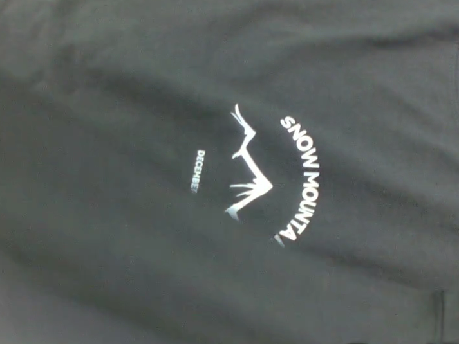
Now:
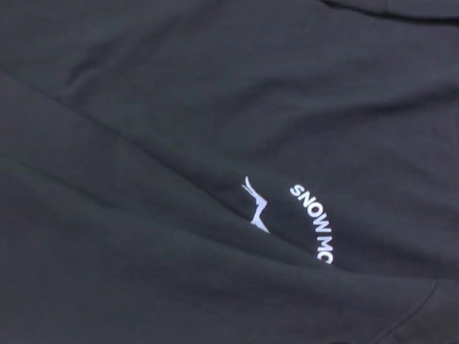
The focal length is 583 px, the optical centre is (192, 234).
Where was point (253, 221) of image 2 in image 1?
[239, 152]
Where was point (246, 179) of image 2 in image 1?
[236, 106]
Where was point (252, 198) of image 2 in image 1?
[241, 127]
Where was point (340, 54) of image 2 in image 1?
out of view
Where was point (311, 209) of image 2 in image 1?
[301, 143]
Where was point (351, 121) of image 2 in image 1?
[348, 53]
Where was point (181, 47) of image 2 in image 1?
out of view
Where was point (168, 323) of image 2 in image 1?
[146, 250]
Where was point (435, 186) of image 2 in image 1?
[427, 127]
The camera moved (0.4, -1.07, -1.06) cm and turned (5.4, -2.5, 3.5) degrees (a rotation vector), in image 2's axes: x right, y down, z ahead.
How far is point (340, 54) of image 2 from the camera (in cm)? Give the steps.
Match in image 1: out of view, so can't triangulate
Depth ~ 39.9 cm
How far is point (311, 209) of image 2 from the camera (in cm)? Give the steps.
Match in image 1: (301, 143)
Lens distortion: small
Without the rotation = (301, 143) rotated by (-5.4, 2.5, -3.5) degrees = (322, 191)
Shift in y = 191 - 209 = -18 px
Pixels from centre = 191 - 234 = -43 px
Depth = (focal length * move down - pixels from centre * move ahead) / shift = (583 * (-1.07) - (-43) * (-1.06)) / (-18) = (-623.81 - 45.58) / (-18) = -669.39 / (-18) = 37.2 cm
